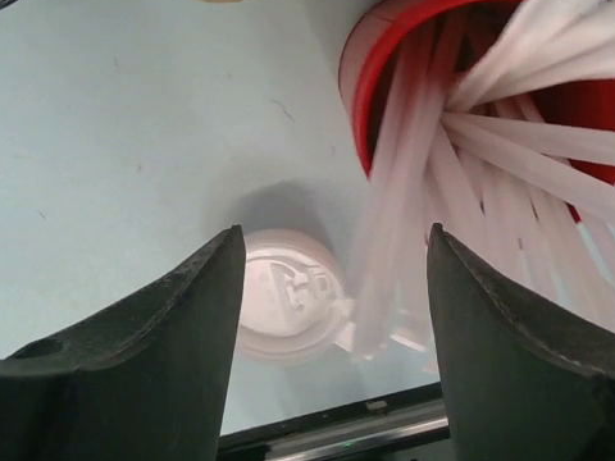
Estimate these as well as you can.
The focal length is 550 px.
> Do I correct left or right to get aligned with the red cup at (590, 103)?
It's right for the red cup at (590, 103).
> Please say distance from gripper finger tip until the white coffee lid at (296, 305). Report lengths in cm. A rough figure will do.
About 23cm from the white coffee lid at (296, 305).
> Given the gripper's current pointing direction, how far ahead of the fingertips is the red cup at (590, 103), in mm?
Roughly 83mm.
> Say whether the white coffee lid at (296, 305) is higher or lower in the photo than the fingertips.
In the photo, the white coffee lid at (296, 305) appears lower than the fingertips.
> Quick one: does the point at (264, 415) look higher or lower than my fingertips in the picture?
The point at (264, 415) is lower in the picture.
